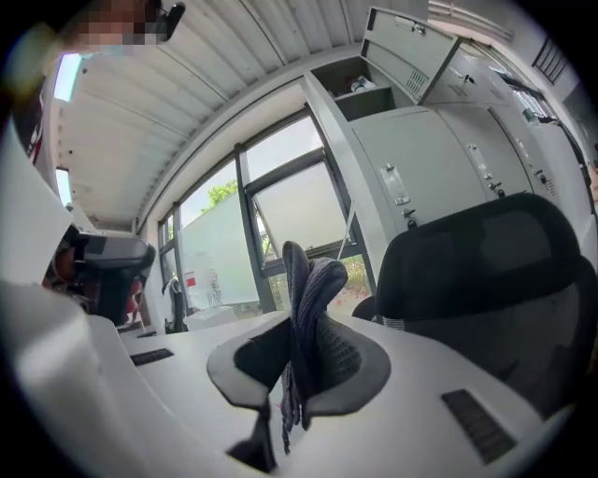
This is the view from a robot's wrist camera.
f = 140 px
The camera is separated from pixel (324, 178) by 47.2 in.
Seen from the camera, pixel (294, 233) lies at a depth of 51.2 in.
The distance separating pixel (376, 210) and pixel (294, 233) is roughly 40.2 in.
From the viewpoint of this photo, pixel (376, 210) is 12.2 in away.
